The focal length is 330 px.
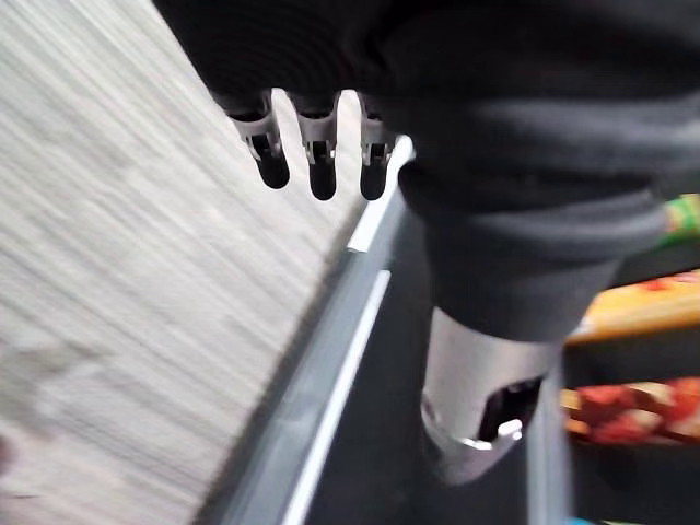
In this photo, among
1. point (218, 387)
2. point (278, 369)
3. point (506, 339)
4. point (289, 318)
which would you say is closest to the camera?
point (506, 339)

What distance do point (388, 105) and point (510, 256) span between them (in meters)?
0.039

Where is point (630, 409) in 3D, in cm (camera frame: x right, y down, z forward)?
(30.1, 15.3, 37.8)

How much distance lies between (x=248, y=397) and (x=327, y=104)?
1.990ft

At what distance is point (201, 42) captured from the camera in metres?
0.071

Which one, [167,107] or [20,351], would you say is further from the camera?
[167,107]

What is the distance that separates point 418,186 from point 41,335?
23.35 inches

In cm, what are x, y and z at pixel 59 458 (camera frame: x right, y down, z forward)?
(-38.5, 23.5, 41.9)

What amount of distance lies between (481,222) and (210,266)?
672 mm

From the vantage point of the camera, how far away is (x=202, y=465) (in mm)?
531

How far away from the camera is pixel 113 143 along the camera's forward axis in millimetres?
606

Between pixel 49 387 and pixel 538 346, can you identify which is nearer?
pixel 538 346

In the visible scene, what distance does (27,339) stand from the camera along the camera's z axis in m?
0.437

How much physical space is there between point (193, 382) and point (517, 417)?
1.924ft

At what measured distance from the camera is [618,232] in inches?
2.44

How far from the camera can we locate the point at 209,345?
604 millimetres

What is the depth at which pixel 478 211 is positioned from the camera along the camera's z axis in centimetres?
6.6

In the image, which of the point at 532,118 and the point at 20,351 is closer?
the point at 532,118

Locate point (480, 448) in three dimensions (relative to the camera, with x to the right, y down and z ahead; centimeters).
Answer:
(3.9, 5.7, 10.9)

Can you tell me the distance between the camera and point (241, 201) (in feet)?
2.506

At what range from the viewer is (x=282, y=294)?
29.73 inches

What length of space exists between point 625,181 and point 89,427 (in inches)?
24.17

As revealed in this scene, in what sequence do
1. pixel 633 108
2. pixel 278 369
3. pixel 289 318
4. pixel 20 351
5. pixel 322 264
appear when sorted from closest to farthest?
pixel 633 108
pixel 20 351
pixel 278 369
pixel 289 318
pixel 322 264
